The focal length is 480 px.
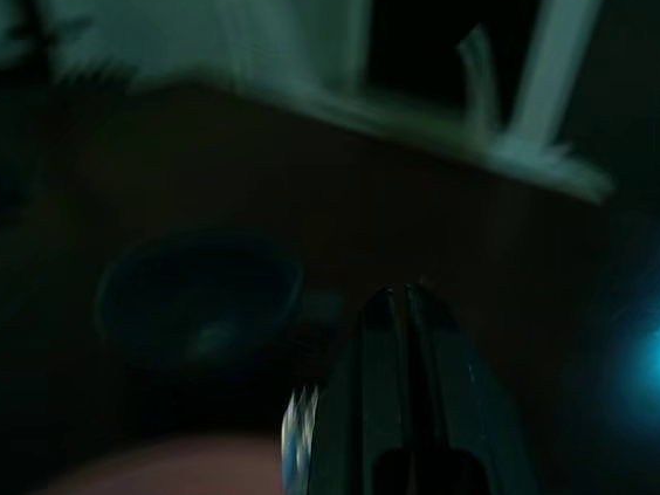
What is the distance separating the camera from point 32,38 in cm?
80.5

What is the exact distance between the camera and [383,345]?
0.079 m

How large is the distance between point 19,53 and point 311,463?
3.194 ft

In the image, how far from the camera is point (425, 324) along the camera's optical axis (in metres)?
0.084

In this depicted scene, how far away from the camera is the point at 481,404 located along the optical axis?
0.071 m

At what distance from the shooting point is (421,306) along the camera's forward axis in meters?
0.089

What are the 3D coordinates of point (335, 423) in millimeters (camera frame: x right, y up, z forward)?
(1, -26, 70)

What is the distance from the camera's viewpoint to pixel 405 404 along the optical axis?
0.071 meters

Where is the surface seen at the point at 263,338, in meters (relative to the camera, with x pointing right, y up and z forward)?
(-0.028, -0.038, 0.201)

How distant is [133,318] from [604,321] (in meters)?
0.275

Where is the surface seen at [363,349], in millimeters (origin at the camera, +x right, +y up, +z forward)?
(6, -17, 79)

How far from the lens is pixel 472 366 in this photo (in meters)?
0.077

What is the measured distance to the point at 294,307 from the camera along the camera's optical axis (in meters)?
0.199

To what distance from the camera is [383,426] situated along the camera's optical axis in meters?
0.067
